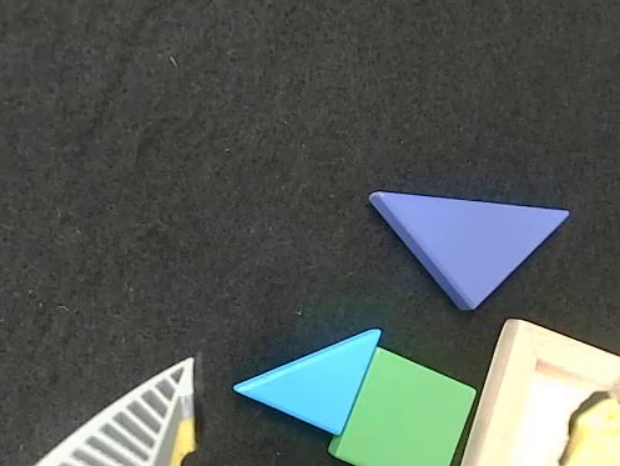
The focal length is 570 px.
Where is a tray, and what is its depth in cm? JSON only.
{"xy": [483, 457], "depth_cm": 17.6}
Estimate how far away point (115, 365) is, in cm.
16.4
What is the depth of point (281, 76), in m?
0.175
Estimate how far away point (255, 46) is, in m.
0.174
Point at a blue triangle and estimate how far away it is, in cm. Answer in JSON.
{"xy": [313, 380], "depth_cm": 16.4}
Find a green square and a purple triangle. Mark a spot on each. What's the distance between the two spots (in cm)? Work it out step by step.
Green square: at (406, 421), depth ≈ 16.7 cm
Purple triangle: at (470, 239), depth ≈ 17.4 cm
Gap across the image ≈ 5.8 cm
Depth gap = 17.4 − 16.7 = 0.7 cm
Straight-line distance = √(gap across the image² + depth gap²) = √(5.8² + 0.7²) = 5.8 cm
